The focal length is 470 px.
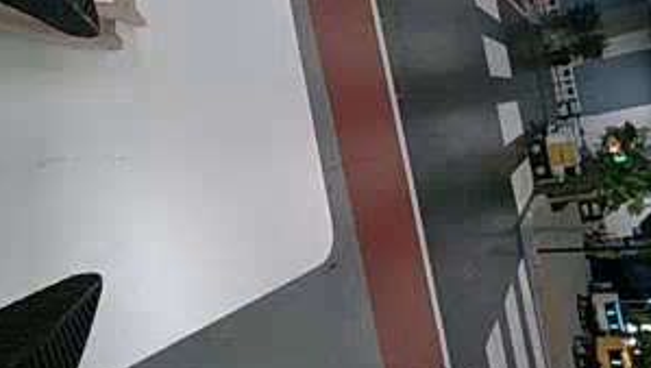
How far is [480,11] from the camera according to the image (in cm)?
661.1

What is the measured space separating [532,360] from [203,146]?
6333mm

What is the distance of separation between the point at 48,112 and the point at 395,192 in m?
2.739

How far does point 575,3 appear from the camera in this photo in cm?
1337.4

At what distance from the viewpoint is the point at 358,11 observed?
2.833 metres

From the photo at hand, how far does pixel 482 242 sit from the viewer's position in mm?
4732

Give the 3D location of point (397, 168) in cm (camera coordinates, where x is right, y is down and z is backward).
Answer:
(44.8, -10.2, -305.1)

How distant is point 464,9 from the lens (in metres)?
5.719

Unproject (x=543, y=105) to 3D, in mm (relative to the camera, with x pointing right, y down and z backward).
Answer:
(5242, -1920, -11757)

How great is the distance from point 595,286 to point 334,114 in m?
10.907

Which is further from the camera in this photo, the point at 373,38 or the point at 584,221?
the point at 584,221

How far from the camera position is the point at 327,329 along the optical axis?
2060 mm

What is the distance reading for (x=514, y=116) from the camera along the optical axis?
7.825 metres

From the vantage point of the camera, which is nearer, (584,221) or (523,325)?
(523,325)

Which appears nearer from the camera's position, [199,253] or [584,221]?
[199,253]

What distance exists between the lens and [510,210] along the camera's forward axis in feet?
20.725

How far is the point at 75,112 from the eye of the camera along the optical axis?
0.288 metres

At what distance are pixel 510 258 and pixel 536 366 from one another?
137.8 cm

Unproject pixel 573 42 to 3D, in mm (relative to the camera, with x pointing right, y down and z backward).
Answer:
(7025, -4047, -13719)

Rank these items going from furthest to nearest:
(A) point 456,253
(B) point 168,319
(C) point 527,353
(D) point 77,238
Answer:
(C) point 527,353 → (A) point 456,253 → (B) point 168,319 → (D) point 77,238

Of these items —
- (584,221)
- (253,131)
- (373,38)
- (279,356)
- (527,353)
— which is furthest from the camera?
(584,221)

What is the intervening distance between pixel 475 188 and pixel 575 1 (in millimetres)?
11365

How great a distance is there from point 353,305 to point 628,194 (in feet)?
24.808
